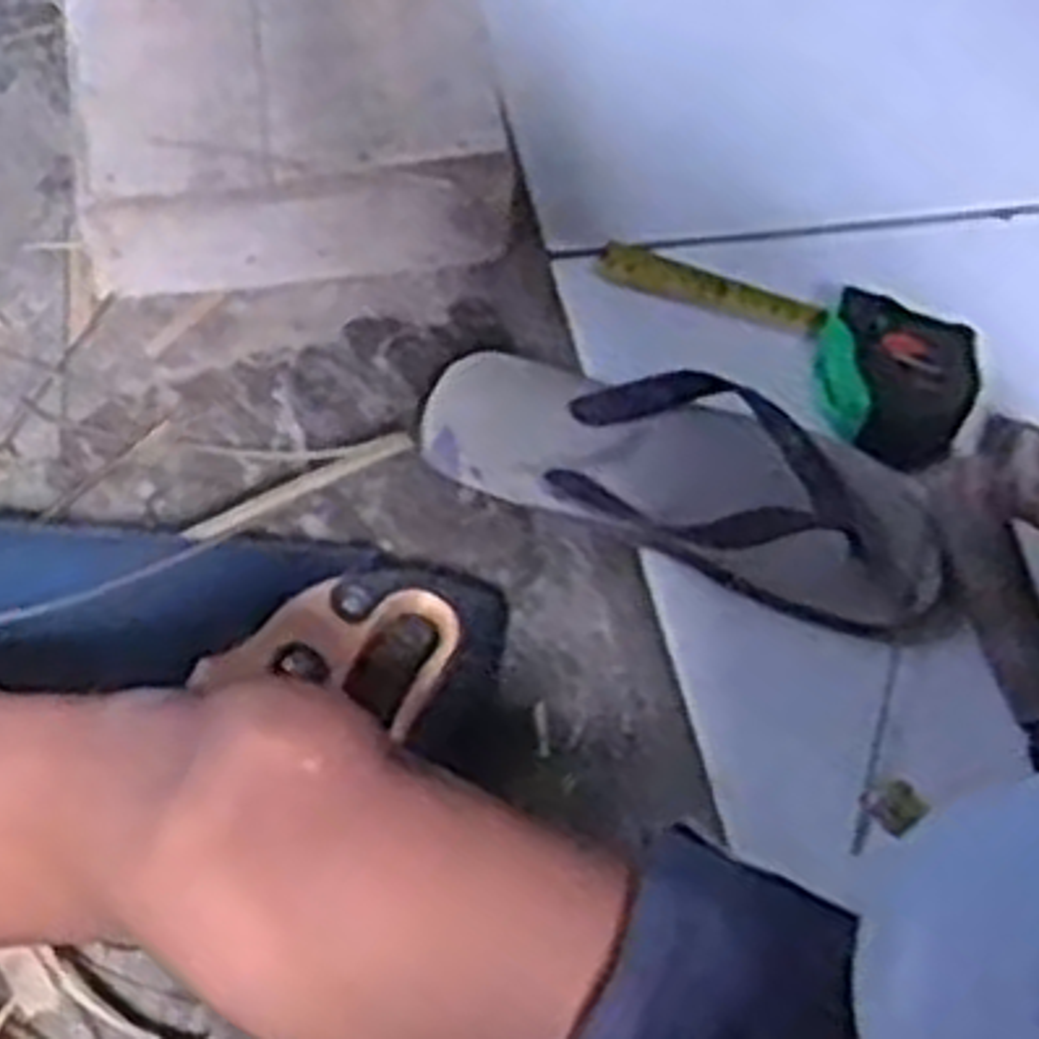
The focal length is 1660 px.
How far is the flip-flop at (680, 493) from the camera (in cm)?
81.9
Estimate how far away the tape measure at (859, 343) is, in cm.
87.1
